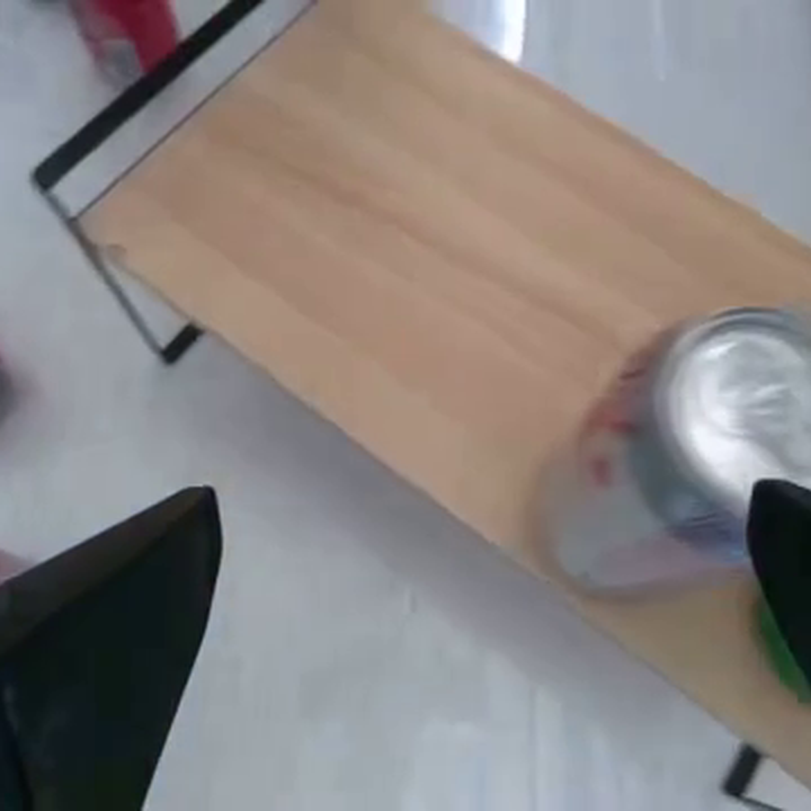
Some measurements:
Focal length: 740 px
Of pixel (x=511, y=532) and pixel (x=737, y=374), pixel (x=511, y=532) is lower.
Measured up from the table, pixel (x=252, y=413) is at 0.0 cm.
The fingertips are 31.6 cm off the table.
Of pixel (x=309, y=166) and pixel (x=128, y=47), pixel (x=128, y=47) is lower.
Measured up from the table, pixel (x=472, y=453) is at 14.6 cm.
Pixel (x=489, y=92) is 14.8 cm above the table.
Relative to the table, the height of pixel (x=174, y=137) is 14.9 cm.
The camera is 42.4 cm above the table.
